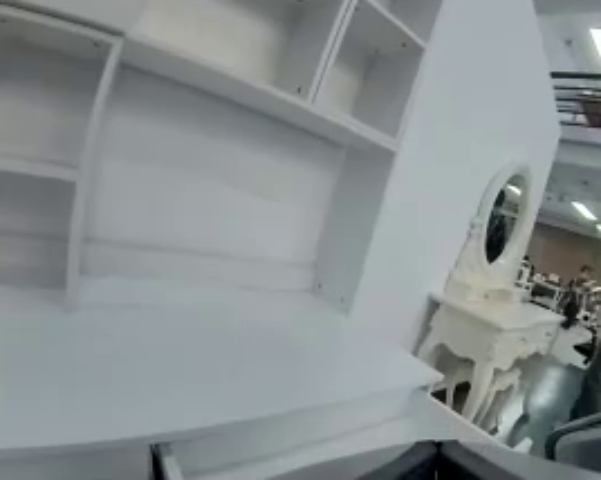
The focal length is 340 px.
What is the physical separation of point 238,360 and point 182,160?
0.528m

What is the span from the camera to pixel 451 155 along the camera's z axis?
1.374 m

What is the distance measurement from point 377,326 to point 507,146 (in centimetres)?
120.8

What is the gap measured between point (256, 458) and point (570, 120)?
4.907 m

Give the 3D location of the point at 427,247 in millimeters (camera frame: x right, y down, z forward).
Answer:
(555, 30, 1442)

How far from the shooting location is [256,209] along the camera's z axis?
3.392 feet

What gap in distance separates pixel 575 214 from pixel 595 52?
2.799 meters

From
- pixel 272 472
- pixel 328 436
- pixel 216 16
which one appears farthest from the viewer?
pixel 216 16

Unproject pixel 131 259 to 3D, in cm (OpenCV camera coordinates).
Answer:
(-43.5, 4.2, 90.0)

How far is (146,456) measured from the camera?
404 mm

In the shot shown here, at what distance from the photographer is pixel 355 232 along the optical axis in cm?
102.2

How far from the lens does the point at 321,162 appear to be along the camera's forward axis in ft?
3.592

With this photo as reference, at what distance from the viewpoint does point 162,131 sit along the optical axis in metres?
0.865

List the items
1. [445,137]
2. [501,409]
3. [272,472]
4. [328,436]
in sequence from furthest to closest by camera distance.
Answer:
1. [501,409]
2. [445,137]
3. [328,436]
4. [272,472]

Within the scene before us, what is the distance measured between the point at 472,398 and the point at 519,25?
1.925 m

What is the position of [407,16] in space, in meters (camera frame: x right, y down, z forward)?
(0.285, -0.724, 0.961)

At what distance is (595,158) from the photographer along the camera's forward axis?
113.41 inches

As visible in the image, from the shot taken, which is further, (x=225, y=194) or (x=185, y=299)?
(x=225, y=194)

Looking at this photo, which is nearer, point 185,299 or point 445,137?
point 185,299

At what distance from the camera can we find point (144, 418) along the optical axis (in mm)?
426

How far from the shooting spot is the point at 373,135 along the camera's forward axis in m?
0.877

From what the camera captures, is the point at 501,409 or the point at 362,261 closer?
the point at 362,261

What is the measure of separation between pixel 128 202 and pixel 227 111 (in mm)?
334
